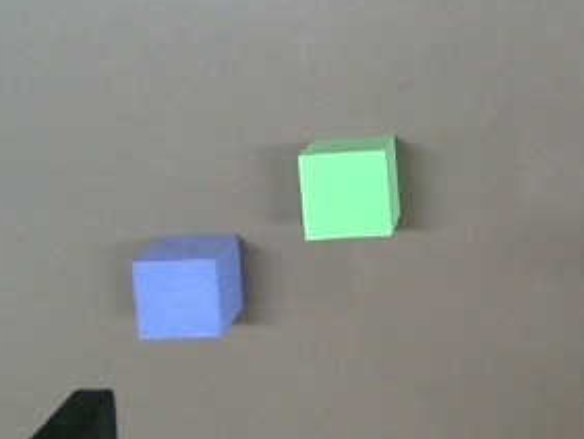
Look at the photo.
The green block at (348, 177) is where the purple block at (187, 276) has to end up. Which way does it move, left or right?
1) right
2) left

1)

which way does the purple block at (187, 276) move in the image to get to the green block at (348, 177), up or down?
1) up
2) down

1)

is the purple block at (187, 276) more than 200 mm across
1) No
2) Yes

1)

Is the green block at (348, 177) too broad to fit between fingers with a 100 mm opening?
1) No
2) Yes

1)

